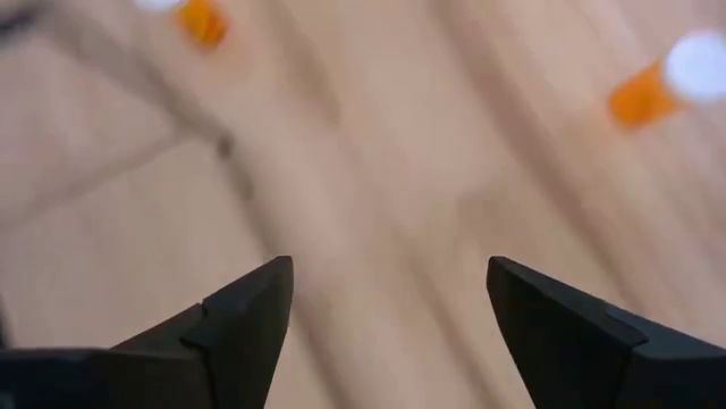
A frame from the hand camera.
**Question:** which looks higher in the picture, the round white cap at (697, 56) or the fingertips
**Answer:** the round white cap at (697, 56)

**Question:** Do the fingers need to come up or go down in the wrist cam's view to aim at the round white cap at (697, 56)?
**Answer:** up

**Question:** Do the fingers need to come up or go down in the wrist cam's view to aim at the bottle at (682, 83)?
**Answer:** up

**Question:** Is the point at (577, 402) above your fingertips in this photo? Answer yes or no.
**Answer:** no

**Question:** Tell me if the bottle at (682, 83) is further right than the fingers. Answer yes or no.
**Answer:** yes

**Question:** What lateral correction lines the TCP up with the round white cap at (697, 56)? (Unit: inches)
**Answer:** right: 8.4 inches

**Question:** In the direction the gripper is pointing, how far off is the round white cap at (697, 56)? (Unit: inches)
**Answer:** 6.6 inches

